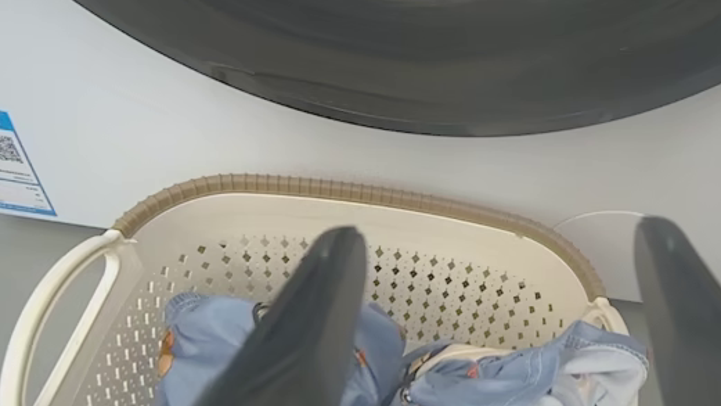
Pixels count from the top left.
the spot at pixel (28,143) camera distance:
48.2 cm
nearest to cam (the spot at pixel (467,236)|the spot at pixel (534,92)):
the spot at pixel (534,92)
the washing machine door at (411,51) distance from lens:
32.3 cm
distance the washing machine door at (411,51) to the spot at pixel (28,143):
28.0 cm
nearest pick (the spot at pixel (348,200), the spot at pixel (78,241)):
the spot at pixel (348,200)
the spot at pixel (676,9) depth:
26.8 cm
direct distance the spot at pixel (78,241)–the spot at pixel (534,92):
38.2 cm
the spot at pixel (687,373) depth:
8.1 cm
